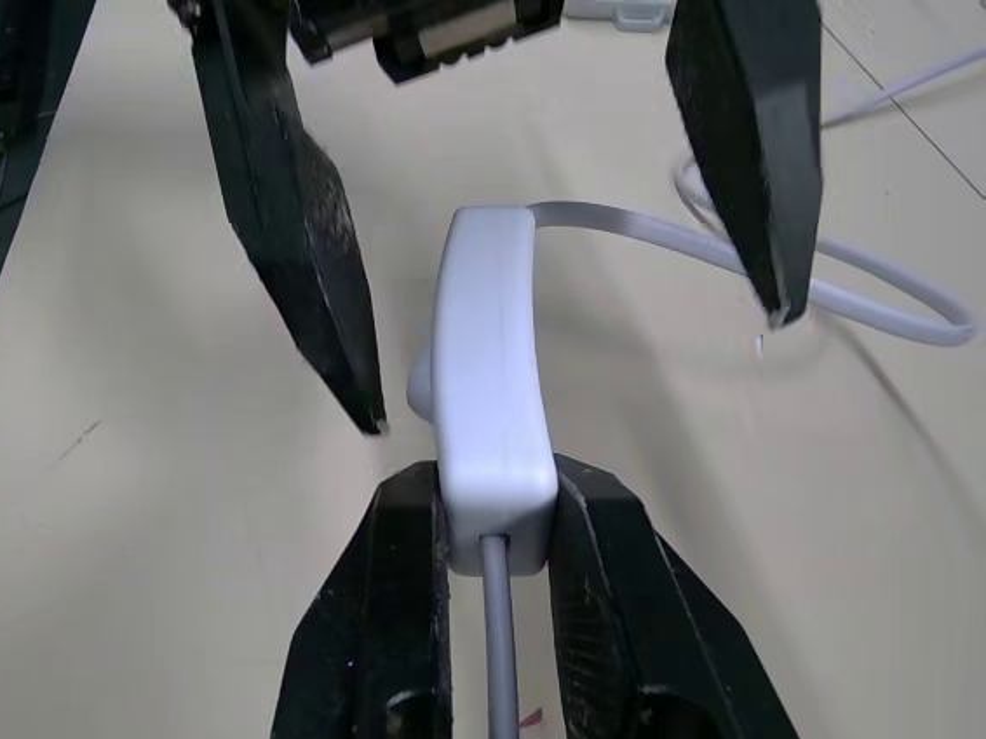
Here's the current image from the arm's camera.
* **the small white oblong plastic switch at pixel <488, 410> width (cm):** 1.4
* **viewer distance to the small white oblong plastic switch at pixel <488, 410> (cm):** 8.9
